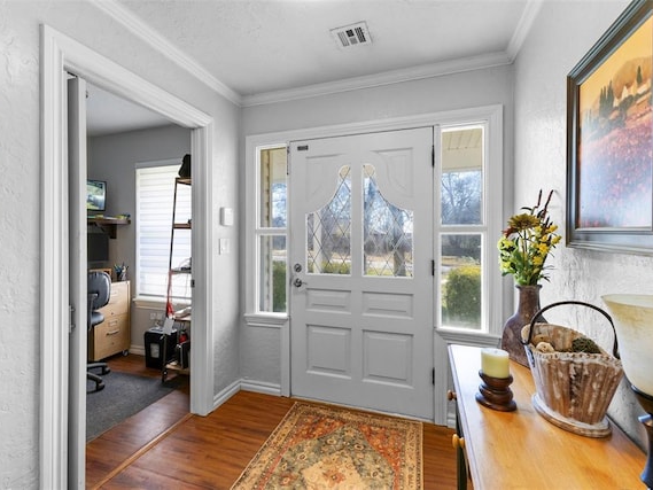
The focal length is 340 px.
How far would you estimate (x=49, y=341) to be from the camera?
1369 millimetres

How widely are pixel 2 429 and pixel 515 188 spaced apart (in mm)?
2797

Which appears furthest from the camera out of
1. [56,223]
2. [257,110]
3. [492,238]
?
[257,110]

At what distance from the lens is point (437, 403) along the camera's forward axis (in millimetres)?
2337

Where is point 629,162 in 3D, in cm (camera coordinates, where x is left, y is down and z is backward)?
(-77, -21, -89)

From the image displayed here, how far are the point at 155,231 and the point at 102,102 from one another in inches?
53.3

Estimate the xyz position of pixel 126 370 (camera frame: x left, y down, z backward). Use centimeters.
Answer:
(196, 122, -321)

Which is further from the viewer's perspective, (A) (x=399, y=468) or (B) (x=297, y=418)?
(B) (x=297, y=418)

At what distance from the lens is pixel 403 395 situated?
7.95 ft

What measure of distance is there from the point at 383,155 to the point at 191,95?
4.59ft

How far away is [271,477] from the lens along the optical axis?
5.83ft

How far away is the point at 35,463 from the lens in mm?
1339

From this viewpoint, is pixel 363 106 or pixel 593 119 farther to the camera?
pixel 363 106

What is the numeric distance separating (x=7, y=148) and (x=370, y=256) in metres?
2.05

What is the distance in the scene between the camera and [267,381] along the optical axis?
9.01ft

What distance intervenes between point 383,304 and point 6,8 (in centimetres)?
245

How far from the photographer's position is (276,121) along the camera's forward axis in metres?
2.71

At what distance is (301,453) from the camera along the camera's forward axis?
198cm

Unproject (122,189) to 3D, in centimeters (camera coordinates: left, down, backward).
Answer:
(233, -63, -373)

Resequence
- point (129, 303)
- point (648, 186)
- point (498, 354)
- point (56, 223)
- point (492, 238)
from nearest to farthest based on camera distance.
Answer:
1. point (648, 186)
2. point (498, 354)
3. point (56, 223)
4. point (492, 238)
5. point (129, 303)

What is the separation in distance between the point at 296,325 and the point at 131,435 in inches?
51.6

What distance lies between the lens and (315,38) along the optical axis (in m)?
1.98

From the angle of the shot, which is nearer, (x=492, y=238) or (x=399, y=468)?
(x=399, y=468)
